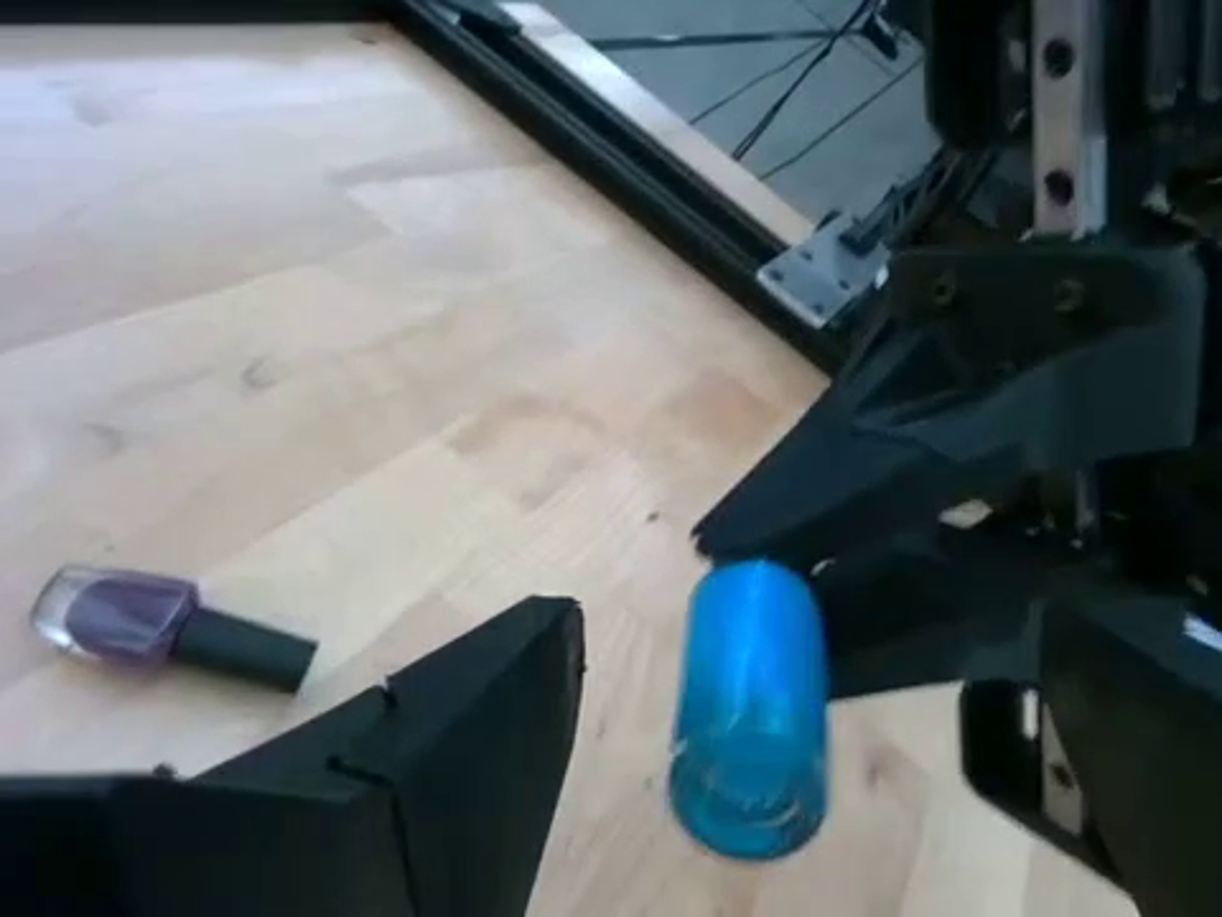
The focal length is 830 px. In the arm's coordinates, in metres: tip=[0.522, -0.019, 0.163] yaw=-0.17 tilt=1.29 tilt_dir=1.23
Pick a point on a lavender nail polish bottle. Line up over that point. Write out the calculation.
Lavender nail polish bottle: pixel (120, 615)
Spot straight below the gripper: (811, 610)
Gap right in the image ≈ -0.102 m
Gap up in the image ≈ 0.060 m
Image right, in the arm's axes = (cos(yaw), sin(yaw)) = (cos(-0.17), sin(-0.17)) = (0.986, -0.169)
Image up, in the arm's axes = (-sin(yaw), cos(yaw)) = (0.169, 0.986)
Move = gap right × image right + gap up × image up = -0.102 × (0.986, -0.169) + 0.060 × (0.169, 0.986) = (-0.090, 0.076) m
Target = tip + move = (0.522, -0.019) + (-0.090, 0.076) = (0.432, 0.057) m
Distance to move = √((-0.090)² + 0.076²) = 0.118 m
Lined up already (within 0.02 m)? 0.118 ≥ 0.02, so no
